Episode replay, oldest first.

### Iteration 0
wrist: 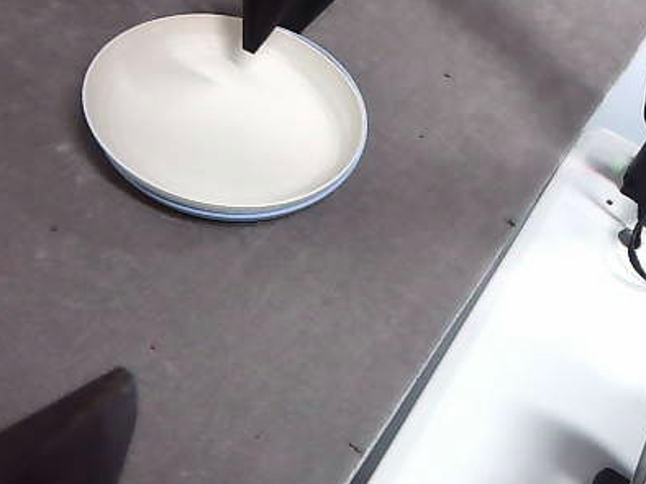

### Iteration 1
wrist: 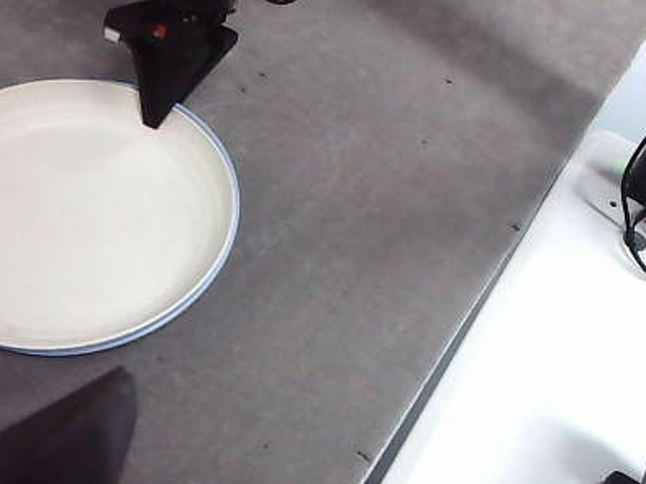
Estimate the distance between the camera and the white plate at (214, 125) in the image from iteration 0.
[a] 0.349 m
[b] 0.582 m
[b]
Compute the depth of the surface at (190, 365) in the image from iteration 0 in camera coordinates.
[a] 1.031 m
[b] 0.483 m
[b]
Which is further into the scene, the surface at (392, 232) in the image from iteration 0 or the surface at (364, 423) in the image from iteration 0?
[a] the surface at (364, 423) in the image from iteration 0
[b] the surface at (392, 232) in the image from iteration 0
[b]
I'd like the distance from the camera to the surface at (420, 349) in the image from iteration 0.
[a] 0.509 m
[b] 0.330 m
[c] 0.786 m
[a]
